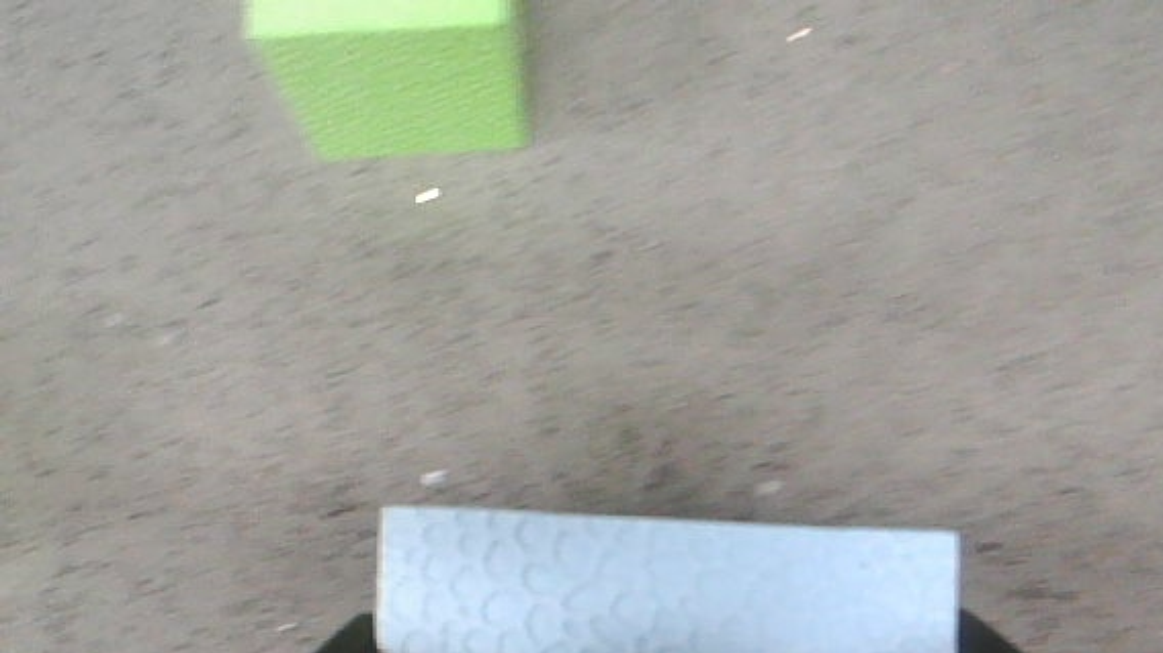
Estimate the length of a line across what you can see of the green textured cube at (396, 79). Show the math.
True size ≈ 6.2 cm
Edge pixels: (277, 79), (523, 79)
Apparent size = 523 - 277 = 246 px
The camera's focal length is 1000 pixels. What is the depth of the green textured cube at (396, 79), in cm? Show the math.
Depth = focal length × true size / apparent size = 1000 × 6.2 / 246 = 25.2 cm
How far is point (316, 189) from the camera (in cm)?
30.0
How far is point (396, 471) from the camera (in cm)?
28.2
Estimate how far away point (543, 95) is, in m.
0.309
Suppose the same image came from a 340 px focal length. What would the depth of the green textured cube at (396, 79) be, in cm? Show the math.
Depth = focal length × true size / apparent size = 340 × 6.2 / 246 = 8.6 cm
